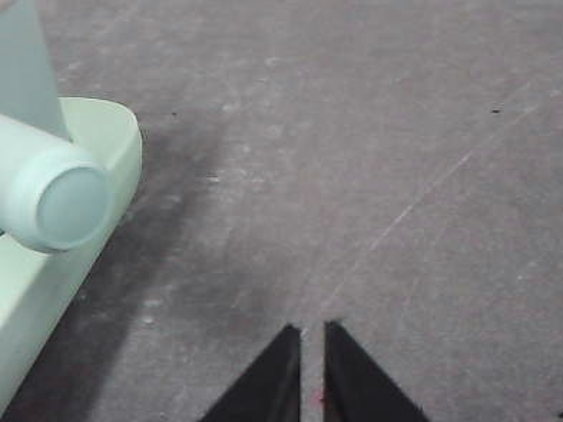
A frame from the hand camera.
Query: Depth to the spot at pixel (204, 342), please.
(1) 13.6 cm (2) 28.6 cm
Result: (2) 28.6 cm
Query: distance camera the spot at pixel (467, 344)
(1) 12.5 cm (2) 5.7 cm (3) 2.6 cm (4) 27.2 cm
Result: (4) 27.2 cm
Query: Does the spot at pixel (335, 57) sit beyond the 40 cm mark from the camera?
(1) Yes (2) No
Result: (1) Yes
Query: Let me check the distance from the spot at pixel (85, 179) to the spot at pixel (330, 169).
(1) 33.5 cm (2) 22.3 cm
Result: (2) 22.3 cm
